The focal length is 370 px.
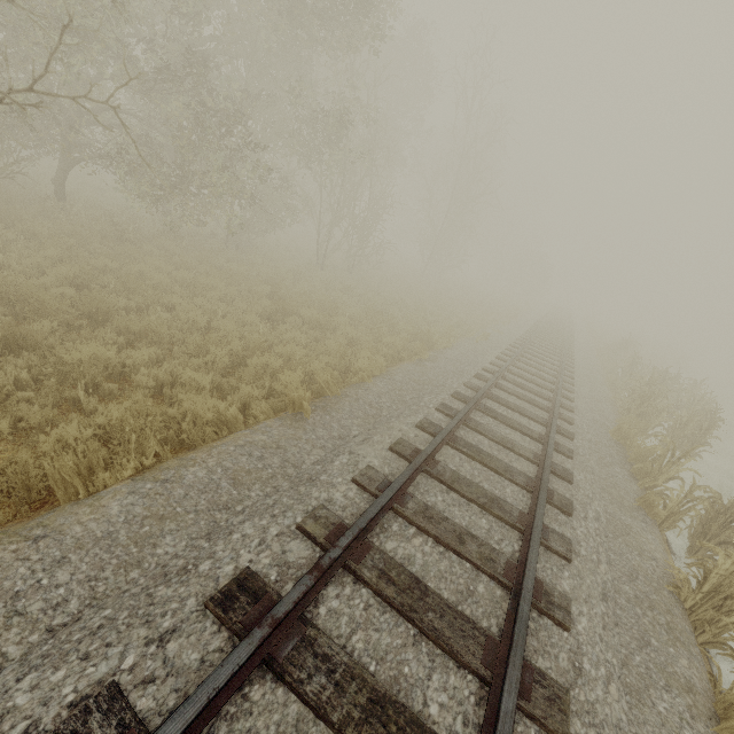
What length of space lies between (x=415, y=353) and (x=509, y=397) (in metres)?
2.90

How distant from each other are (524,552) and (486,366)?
6971 mm

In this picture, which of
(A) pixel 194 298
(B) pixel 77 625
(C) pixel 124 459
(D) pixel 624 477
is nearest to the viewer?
(B) pixel 77 625

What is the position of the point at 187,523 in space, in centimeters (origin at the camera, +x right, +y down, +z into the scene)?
(-162, 141, 331)

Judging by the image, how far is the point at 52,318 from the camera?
18.7 ft

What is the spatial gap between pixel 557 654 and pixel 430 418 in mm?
3713

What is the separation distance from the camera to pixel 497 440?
20.9ft

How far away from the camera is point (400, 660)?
106 inches

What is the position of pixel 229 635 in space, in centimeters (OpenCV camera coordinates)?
(-93, 182, 249)

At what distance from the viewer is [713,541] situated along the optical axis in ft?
20.7

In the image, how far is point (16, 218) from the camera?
993 centimetres

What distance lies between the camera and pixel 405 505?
13.5 ft

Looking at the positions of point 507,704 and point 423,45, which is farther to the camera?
point 423,45

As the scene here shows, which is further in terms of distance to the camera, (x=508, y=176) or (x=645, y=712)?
(x=508, y=176)

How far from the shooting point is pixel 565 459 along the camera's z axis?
22.1ft

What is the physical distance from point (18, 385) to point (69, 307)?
7.99ft

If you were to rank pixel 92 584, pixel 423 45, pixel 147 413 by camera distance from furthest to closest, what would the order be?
pixel 423 45 → pixel 147 413 → pixel 92 584

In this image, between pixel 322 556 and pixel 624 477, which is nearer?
pixel 322 556

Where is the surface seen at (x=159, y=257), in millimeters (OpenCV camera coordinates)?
(-6077, -3215, 10773)

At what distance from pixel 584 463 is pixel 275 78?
16358mm

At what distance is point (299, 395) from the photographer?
18.3 feet

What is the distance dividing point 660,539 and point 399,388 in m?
4.91

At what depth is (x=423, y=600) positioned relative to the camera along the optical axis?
3.13 meters
